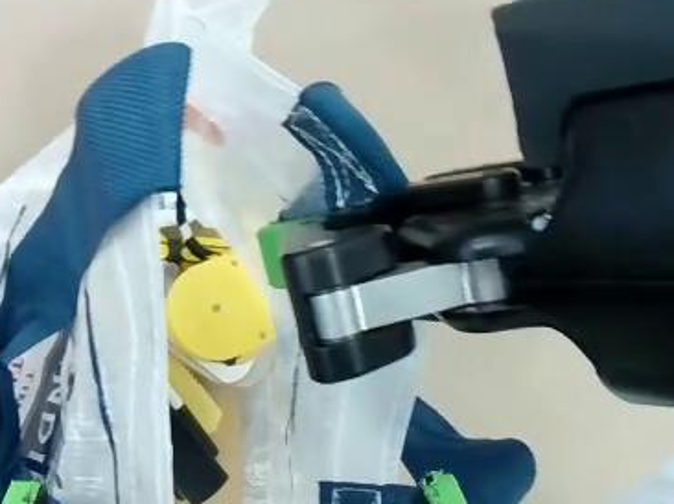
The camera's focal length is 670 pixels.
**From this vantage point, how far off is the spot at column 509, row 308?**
13.1 centimetres

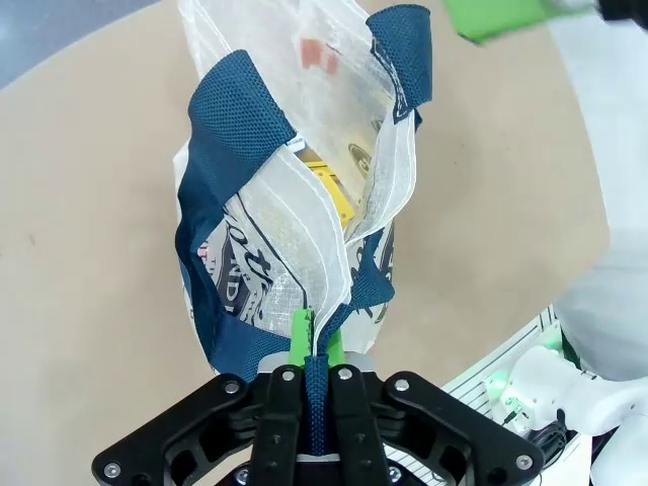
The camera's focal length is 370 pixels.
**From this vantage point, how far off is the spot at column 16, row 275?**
30.8 centimetres

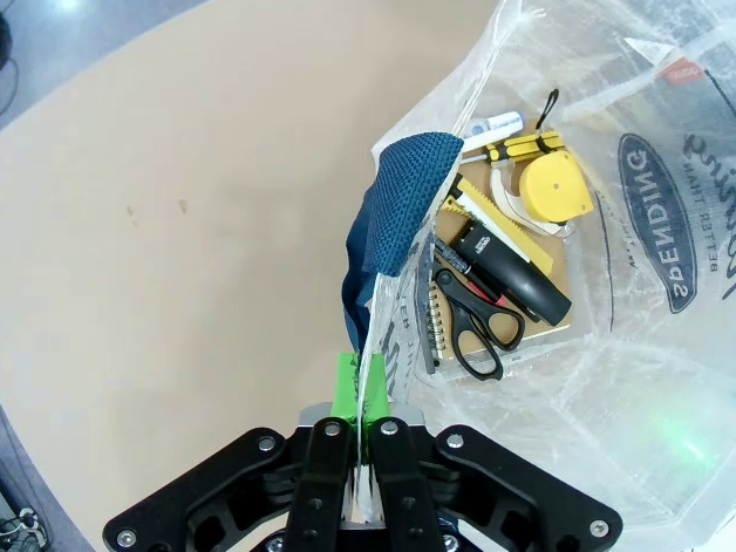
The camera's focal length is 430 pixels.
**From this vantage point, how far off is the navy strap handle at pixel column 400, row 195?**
13.3 centimetres

